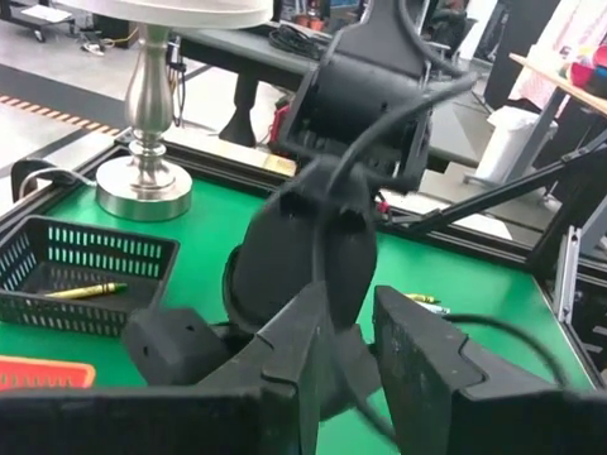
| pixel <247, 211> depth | 63.6 centimetres |
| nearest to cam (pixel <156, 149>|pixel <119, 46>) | pixel <156, 149> |
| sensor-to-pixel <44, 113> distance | 264.0 centimetres |
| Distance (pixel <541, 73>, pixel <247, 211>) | 273.2 centimetres |
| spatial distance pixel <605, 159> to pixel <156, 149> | 63.2 centimetres |
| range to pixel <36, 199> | 51.4 centimetres |
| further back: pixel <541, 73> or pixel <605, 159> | pixel <541, 73> |
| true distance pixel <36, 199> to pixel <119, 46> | 433.3 centimetres |
